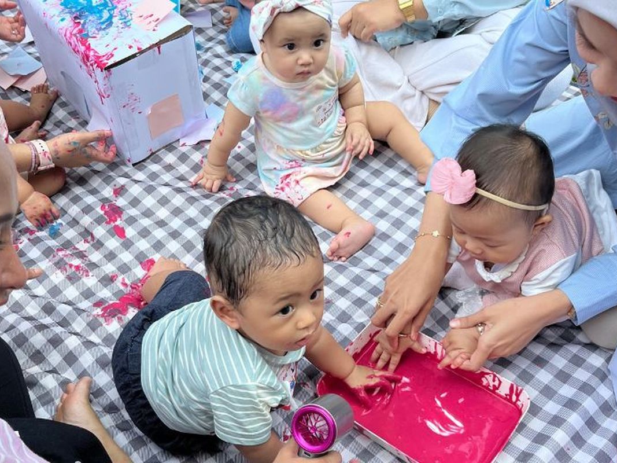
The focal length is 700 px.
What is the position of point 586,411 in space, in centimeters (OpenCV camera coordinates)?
(48, 31, 121)

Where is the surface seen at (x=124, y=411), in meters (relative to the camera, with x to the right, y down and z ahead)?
(-0.33, 0.32, 1.24)

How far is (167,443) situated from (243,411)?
0.26m

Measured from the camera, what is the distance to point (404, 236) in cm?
151

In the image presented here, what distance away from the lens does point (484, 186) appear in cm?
111

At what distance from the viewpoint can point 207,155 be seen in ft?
5.38

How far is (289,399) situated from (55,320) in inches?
22.2

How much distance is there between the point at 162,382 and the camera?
106 cm

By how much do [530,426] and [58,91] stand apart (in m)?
1.42

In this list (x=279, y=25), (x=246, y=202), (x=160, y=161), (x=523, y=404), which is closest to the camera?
(x=246, y=202)

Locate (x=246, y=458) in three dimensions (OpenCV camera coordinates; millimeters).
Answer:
(-103, 374, 1149)

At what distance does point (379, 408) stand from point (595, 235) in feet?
1.66

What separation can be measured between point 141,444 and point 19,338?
0.33m

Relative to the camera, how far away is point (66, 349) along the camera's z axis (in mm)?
1297

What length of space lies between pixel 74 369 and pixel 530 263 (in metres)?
0.84

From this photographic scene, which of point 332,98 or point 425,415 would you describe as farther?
point 332,98

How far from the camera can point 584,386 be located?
1243mm

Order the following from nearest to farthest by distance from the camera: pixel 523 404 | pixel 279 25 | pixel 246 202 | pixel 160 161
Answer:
1. pixel 246 202
2. pixel 523 404
3. pixel 279 25
4. pixel 160 161

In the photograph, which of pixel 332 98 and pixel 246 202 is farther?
pixel 332 98

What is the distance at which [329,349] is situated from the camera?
1171 millimetres

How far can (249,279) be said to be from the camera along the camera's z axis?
92cm

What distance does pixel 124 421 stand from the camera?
1.22 metres

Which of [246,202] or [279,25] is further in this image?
[279,25]
